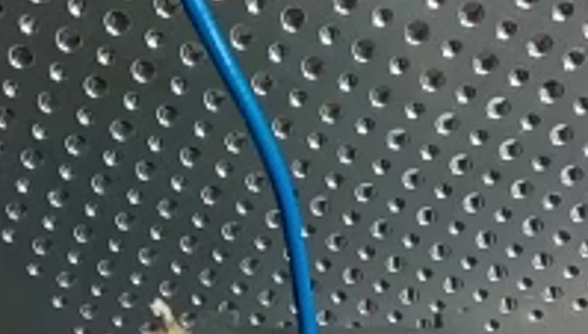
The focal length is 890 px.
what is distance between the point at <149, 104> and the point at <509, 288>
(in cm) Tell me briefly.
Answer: The 3D distance between the point at <149, 104> and the point at <509, 288> comes to 17.4 cm.
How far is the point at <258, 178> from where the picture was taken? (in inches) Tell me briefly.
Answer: The point at <258, 178> appears at a camera distance of 14.1 in.
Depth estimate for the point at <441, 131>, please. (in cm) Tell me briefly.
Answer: From where the picture was taken, the point at <441, 131> is about 34.6 cm away.
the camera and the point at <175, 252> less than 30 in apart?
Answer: yes
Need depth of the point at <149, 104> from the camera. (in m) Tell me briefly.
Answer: Along the camera's viewing axis, the point at <149, 104> is 0.343 m out.
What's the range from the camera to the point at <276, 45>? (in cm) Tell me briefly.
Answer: In camera coordinates, the point at <276, 45> has a depth of 33.1 cm.
